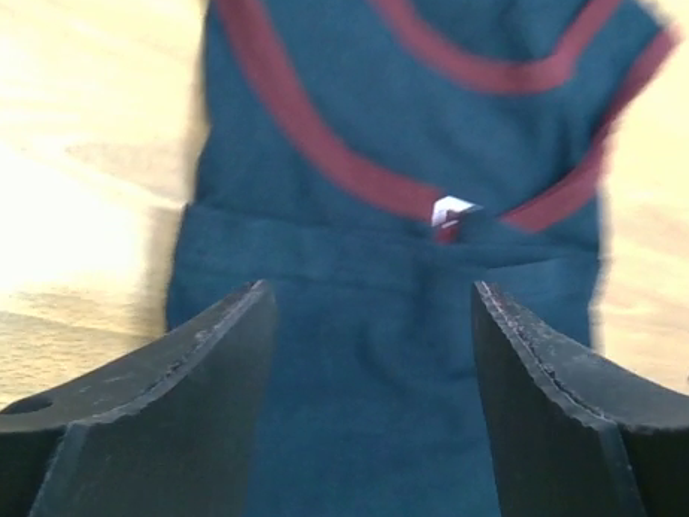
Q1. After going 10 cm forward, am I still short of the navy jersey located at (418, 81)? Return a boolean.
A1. true

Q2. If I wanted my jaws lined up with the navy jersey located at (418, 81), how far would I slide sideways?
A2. For the fingers to line up with the navy jersey located at (418, 81), the hand should shift 1.9 cm right.

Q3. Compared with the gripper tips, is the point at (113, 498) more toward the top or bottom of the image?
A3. The point at (113, 498) is closer to the bottom edge than the gripper tips.

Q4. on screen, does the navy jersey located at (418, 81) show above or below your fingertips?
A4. The navy jersey located at (418, 81) appears above the fingertips in the camera image.

